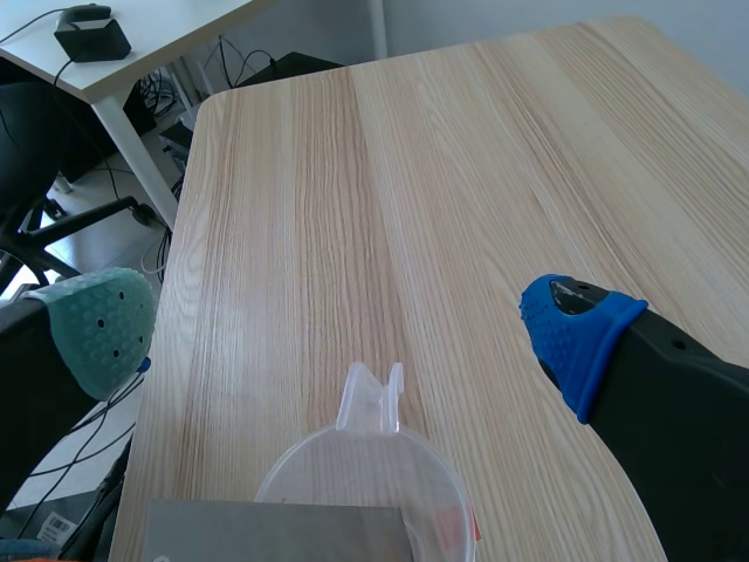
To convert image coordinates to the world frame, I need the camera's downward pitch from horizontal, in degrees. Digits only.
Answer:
50
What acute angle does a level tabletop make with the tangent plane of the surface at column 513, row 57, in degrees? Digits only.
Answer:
0
